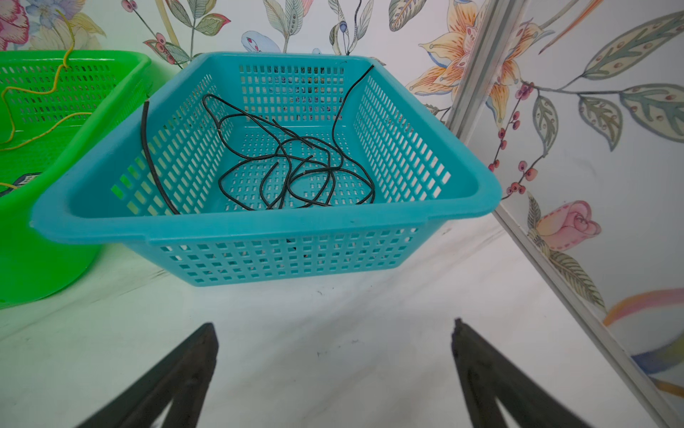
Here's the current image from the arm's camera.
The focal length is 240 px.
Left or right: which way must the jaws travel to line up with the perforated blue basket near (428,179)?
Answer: Right
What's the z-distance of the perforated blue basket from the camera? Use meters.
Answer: 0.209 m
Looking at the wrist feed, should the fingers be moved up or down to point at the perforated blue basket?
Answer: Up
